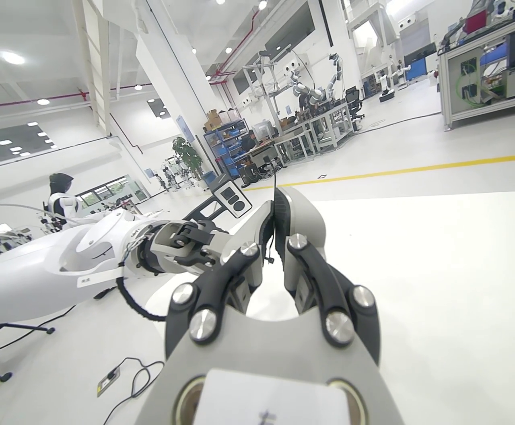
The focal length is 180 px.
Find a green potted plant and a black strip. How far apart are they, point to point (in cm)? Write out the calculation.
Green potted plant: at (185, 151), depth ≈ 576.5 cm
Black strip: at (322, 9), depth ≈ 534.0 cm
Gap in the image plane ≈ 595.4 cm
Depth gap = 576.5 − 534.0 = 42.5 cm
Total distance = √(gap in the image plane² + depth gap²) = √(595.4² + 42.5²) = 596.9 cm
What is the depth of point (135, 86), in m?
6.290
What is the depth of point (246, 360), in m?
0.051
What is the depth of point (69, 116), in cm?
558.1
